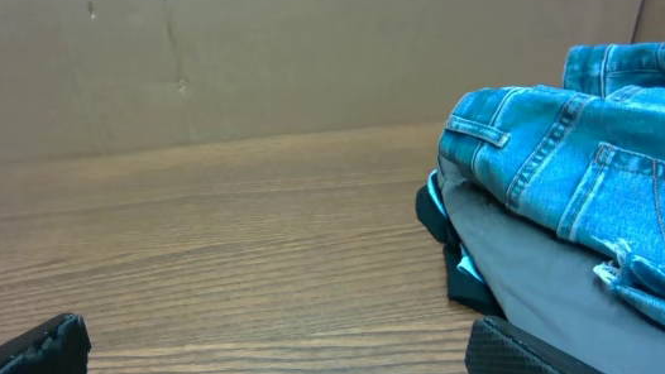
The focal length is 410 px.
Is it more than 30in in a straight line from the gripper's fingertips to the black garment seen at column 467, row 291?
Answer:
No
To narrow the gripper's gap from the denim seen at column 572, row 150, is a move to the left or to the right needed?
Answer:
Right
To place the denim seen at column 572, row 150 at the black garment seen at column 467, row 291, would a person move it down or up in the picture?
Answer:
Down
